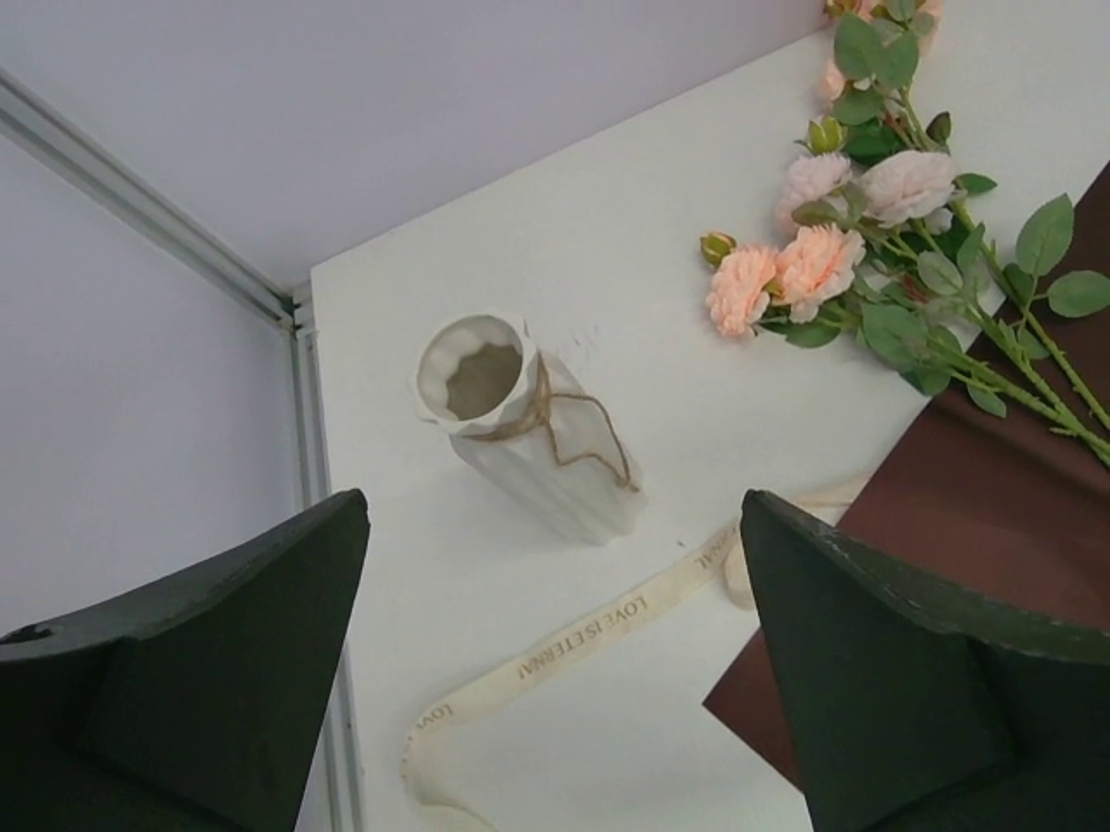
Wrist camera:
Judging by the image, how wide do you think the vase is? Just about 71 millimetres.
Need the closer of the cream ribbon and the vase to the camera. The vase, it seems.
